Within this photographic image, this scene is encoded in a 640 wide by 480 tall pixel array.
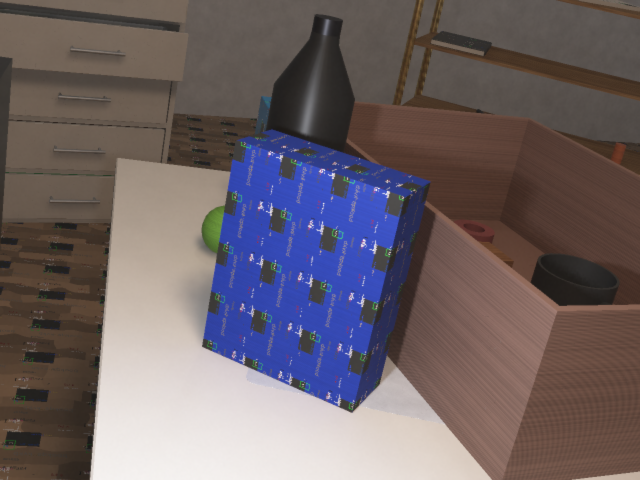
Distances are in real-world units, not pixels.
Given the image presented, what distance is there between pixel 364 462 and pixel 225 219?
0.824 feet

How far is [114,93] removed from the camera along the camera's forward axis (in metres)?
2.56

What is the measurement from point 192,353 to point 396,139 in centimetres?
53.6

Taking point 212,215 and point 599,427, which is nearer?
point 599,427

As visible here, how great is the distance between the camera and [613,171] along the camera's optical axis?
3.886 ft

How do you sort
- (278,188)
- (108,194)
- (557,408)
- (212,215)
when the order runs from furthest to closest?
(108,194) → (212,215) → (278,188) → (557,408)

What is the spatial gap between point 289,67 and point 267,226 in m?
0.21

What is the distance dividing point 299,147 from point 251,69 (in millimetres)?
3355

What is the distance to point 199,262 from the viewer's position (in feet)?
3.47

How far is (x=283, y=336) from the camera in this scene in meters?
0.83

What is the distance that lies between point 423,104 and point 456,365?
1.77m

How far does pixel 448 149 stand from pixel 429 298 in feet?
1.64

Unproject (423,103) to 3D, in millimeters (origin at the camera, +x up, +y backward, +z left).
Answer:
(384, -2515, -291)

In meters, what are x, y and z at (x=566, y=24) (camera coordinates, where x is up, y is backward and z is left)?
(1.148, -4.761, -1.313)

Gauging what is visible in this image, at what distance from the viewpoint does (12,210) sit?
2.58 metres

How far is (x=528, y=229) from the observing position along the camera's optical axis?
1343mm

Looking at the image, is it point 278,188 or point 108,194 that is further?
point 108,194

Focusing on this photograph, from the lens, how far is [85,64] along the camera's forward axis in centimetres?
239.7

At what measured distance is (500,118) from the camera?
4.355ft

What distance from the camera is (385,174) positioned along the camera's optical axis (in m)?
0.79

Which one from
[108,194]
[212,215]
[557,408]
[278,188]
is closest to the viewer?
[557,408]

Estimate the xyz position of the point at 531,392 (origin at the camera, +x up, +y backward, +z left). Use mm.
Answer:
(-123, -720, -170)
